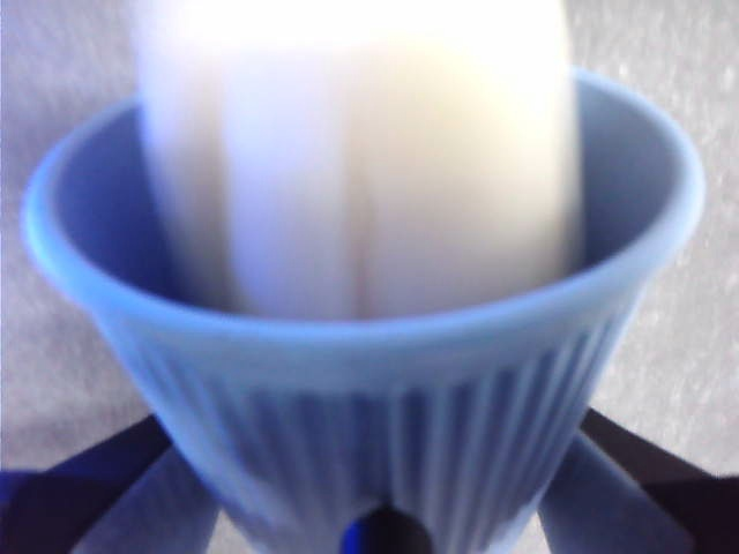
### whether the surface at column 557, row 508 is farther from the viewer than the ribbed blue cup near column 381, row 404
Yep

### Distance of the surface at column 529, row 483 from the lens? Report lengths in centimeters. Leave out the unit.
7.3

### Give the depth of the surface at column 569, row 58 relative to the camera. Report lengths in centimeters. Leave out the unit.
19.3

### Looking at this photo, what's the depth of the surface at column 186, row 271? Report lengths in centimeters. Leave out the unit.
10.3

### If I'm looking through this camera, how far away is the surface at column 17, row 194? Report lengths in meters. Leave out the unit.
0.116

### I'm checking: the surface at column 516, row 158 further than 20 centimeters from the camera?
Nope

